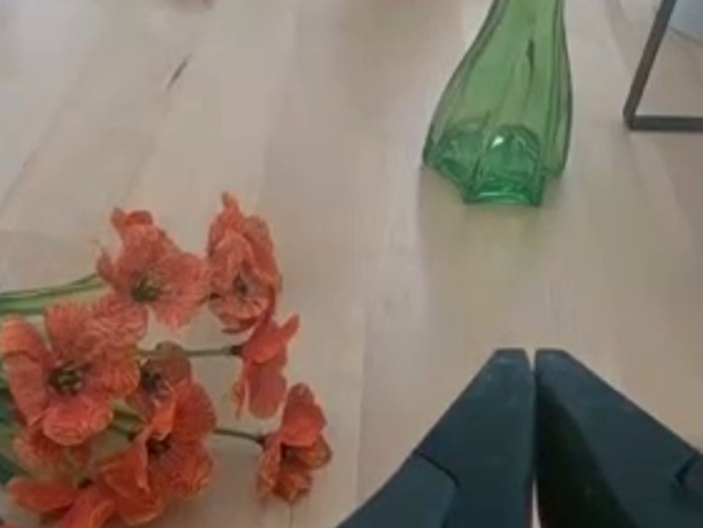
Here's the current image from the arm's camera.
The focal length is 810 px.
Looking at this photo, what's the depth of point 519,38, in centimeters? Maybe 32.2 centimeters.
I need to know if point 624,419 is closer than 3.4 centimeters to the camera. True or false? False.
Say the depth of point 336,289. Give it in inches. Roughly 12.1 inches from the viewpoint.
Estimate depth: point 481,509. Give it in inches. I'd estimate 2.5 inches.
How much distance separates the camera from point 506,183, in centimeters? 34.8 centimeters from the camera.
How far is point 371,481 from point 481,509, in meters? It's about 0.189 meters.
